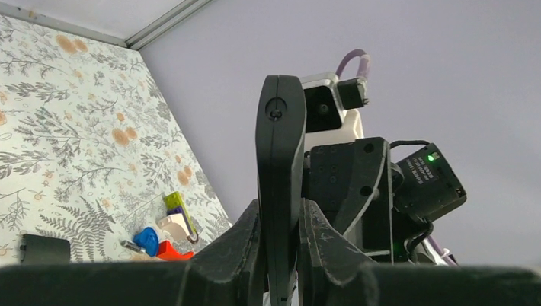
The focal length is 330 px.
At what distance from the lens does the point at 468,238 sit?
794mm

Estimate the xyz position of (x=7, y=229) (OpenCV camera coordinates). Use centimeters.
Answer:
(-31.4, 9.2, 40.4)

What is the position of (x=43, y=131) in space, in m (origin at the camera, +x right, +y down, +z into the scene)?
(-0.345, -0.032, 0.517)

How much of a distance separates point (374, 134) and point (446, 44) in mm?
265

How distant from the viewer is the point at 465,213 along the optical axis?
78.7cm

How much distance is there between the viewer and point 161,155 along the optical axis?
0.765m

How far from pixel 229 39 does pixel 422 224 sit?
2.348ft

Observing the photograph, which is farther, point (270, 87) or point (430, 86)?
point (430, 86)

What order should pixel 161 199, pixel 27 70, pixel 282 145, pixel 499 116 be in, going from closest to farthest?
pixel 282 145 < pixel 27 70 < pixel 161 199 < pixel 499 116

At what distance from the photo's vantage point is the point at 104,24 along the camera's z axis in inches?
31.17

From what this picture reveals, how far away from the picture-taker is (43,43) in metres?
0.608

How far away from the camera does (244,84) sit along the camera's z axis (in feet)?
2.880

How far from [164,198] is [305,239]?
2.140 ft

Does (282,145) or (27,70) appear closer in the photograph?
(282,145)

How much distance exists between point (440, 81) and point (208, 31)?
0.598m

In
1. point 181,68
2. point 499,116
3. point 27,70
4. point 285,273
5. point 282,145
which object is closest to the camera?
point 282,145

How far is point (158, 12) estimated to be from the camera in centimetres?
86.0

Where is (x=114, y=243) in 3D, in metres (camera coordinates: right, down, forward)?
(-0.248, 0.145, 0.531)

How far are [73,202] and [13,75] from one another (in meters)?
0.214

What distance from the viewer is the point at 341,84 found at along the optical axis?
0.253 m

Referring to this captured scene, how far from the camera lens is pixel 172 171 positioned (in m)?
0.775

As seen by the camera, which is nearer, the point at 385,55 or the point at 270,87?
the point at 270,87

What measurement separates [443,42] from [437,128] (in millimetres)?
201
